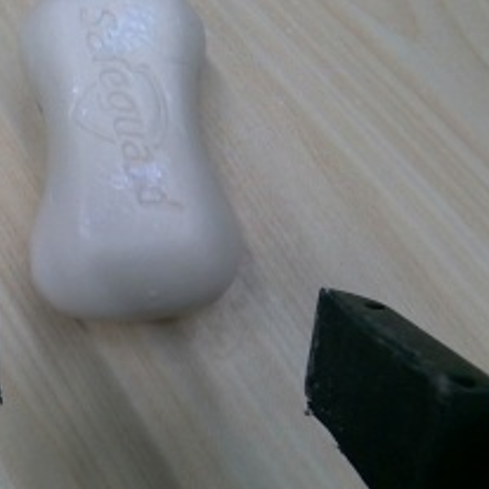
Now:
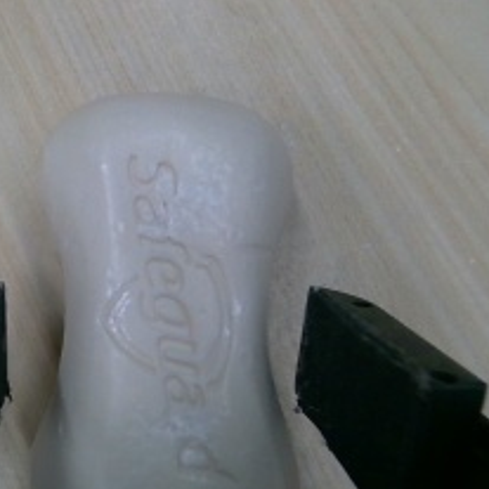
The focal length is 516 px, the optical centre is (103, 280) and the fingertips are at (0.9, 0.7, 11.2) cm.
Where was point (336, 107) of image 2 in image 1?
[239, 6]
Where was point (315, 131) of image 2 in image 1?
[225, 24]
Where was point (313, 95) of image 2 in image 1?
[221, 1]
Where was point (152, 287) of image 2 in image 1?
[106, 89]
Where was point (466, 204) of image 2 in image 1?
[347, 63]
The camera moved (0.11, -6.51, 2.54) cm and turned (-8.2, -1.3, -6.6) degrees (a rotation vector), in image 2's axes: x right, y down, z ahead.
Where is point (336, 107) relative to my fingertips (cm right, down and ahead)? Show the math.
Same point in image 1: (239, 6)
Lens distortion: small
Corrected for the turn = (239, 6) rotated by (8.2, 1.3, 6.6) degrees = (303, -79)
Parallax in y = -79 − 107 = -186 px
Pixels from centre = -79 − 280 = -359 px
Depth = (focal length × move down − pixels from centre × move ahead) ÷ parallax = (516 × (-6.51) − (-359) × 2.54) ÷ (-186) = (-3359.16 − (-911.86)) ÷ (-186) = -2447.3 ÷ (-186) = 13.2 cm
Right of the camera = (x − centre x) × depth ÷ focal length = (336 − 103) × 13.2 ÷ 516 = 6.0 cm
Down from the camera = (y − centre y) × depth ÷ focal length = (107 − 280) × 13.2 ÷ 516 = -4.4 cm
From the fingertips = (right, down, depth) − fingertips = (6.0, -4.4, 13.2) − (0.9, 0.7, 11.2) = (5.1, -5.1, 2.0) cm
Between the fingers? no
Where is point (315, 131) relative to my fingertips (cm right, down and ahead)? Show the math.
Same point in image 1: (225, 24)
Lens distortion: small
Corrected for the turn = (225, 24) rotated by (8.2, 1.3, 6.6) degrees = (284, -59)
Parallax in y = -59 − 131 = -190 px
Pixels from centre = -59 − 280 = -339 px
Depth = (focal length × move down − pixels from centre × move ahead) ÷ parallax = (516 × (-6.51) − (-339) × 2.54) ÷ (-190) = (-3359.16 − (-861.06)) ÷ (-190) = -2498.1 ÷ (-190) = 13.1 cm
Right of the camera = (x − centre x) × depth ÷ focal length = (315 − 103) × 13.1 ÷ 516 = 5.4 cm
Down from the camera = (y − centre y) × depth ÷ focal length = (131 − 280) × 13.1 ÷ 516 = -3.8 cm
From the fingertips = (right, down, depth) − fingertips = (5.4, -3.8, 13.1) − (0.9, 0.7, 11.2) = (4.5, -4.5, 1.9) cm
Between the fingers? no
